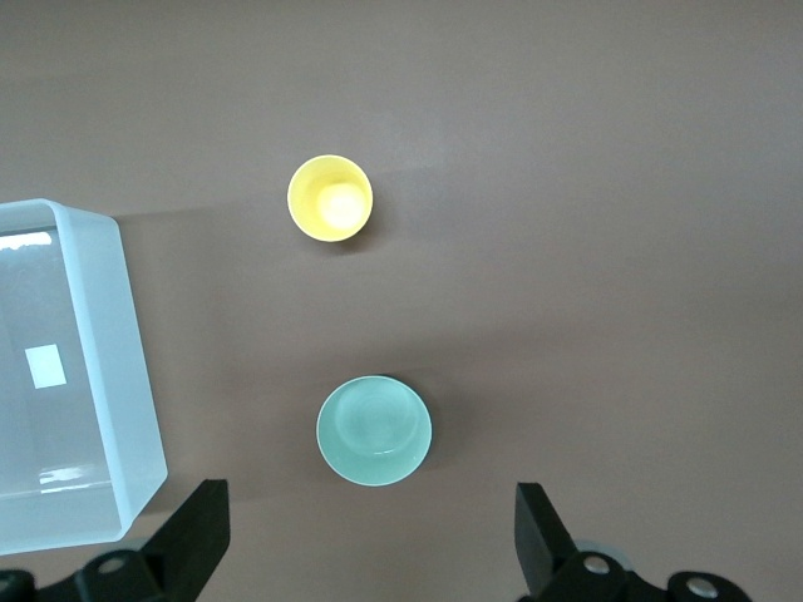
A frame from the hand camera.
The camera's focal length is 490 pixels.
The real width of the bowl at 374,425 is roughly 124 millimetres.
